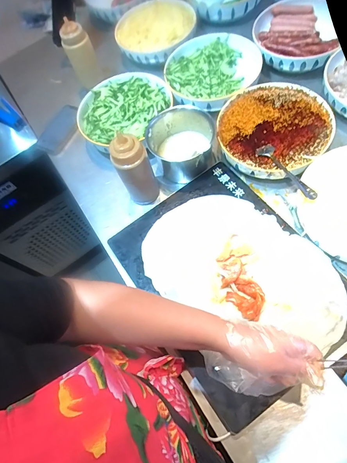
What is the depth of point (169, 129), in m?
0.59
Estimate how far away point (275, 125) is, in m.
0.59
